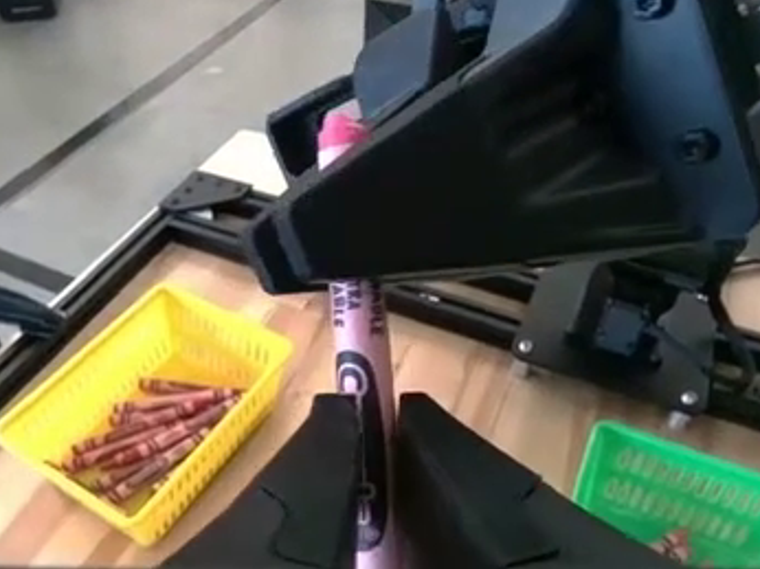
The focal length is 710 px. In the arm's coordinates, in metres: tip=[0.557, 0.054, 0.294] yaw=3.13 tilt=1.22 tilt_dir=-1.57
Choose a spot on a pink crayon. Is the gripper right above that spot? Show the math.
Pink crayon: pixel (354, 346)
Where the gripper would land: (379, 431)
Gap right in the picture ≈ -0.004 m
Gap up in the picture ≈ 0.003 m
Picture right, in the arm's axes = (cos(yaw), sin(yaw)) = (cos(3.13), sin(3.13)) = (-1.000, 0.012)
Picture up, in the arm's axes = (-sin(yaw), cos(yaw)) = (-0.012, -1.000)
Move = gap right * picture right + gap up * picture up = -0.004 * (-1.000, 0.012) + 0.003 * (-0.012, -1.000) = (0.004, -0.003) m
Target = tip + move = (0.557, 0.054) + (0.004, -0.003) = (0.561, 0.051) m
Length of the move = sqrt(0.004^2 + (-0.003)^2) = 0.005 m
Lined up (within 0.02 m)? 0.005 < 0.02, so yes
